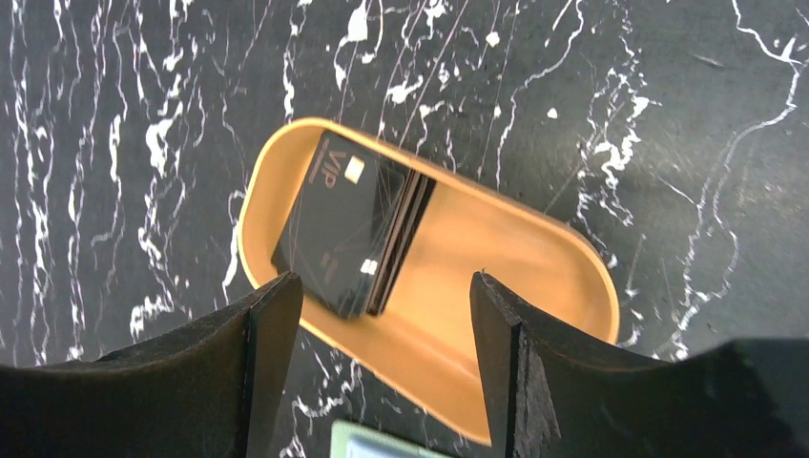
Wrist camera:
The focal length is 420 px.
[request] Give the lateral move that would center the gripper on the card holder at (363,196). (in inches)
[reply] left 0.5
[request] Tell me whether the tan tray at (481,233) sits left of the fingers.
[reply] No.
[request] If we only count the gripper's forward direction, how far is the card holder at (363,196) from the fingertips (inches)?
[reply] 2.7
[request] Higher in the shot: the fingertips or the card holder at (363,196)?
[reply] The card holder at (363,196).
